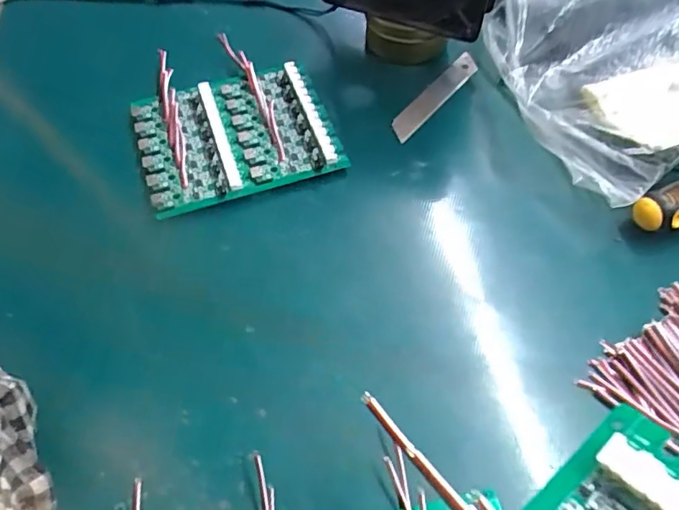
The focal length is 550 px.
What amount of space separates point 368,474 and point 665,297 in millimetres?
188

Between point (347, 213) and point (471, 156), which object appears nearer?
point (347, 213)

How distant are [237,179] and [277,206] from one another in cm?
3.0

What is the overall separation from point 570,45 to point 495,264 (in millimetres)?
161

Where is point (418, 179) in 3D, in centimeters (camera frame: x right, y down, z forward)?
(5.4, -5.1, 37.1)

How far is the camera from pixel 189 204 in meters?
0.337

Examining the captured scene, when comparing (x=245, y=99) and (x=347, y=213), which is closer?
(x=347, y=213)

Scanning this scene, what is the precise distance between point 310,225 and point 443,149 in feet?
0.371

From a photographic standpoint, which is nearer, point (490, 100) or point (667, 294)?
point (667, 294)

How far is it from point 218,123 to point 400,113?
0.123 metres

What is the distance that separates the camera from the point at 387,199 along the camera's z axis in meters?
0.351

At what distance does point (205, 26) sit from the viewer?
0.402 m

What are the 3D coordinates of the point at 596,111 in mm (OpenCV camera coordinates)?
(157, -88, 335)

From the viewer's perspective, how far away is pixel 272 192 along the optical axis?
35.0cm

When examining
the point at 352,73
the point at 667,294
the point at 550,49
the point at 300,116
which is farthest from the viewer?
the point at 352,73

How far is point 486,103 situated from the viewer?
39.4cm

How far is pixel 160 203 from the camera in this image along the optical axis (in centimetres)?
33.7

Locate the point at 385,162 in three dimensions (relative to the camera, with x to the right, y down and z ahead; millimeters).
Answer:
(30, -61, 362)

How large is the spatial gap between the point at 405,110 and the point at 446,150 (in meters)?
0.039

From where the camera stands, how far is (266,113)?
1.213 ft

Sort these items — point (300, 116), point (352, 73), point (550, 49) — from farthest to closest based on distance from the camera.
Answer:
point (352, 73) → point (300, 116) → point (550, 49)

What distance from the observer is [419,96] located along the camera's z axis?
0.379 metres

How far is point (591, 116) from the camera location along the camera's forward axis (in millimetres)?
335
